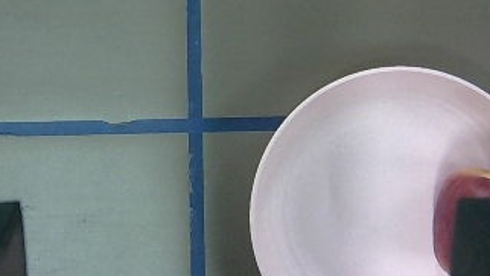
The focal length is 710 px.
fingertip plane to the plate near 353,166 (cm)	31
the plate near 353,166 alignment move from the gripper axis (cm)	right 10, down 11
